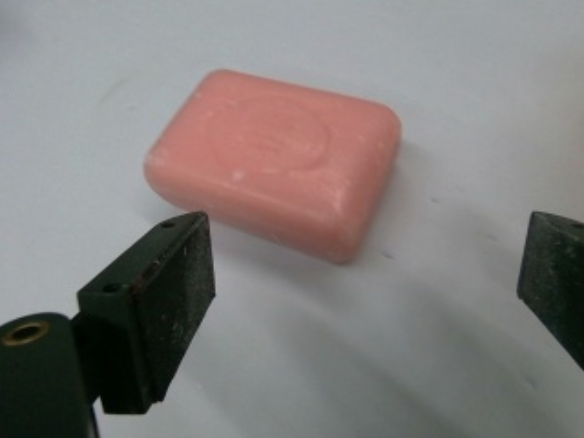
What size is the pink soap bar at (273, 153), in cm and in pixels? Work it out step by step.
True size: about 7.7 cm
Endpoints: (174, 117), (380, 192)
Size in the image = sqrt((380 - 174)^2 + (192 - 117)^2) = 219 px
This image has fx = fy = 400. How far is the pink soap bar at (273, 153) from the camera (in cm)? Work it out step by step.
Depth = focal length * true size / size in the image = 400 * 7.7 / 219 = 14.1 cm
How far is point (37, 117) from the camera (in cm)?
18.9
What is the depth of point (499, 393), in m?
0.113
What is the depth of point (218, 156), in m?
0.130
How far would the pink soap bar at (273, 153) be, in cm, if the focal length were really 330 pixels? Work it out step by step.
Depth = focal length * true size / size in the image = 330 * 7.7 / 219 = 11.6 cm
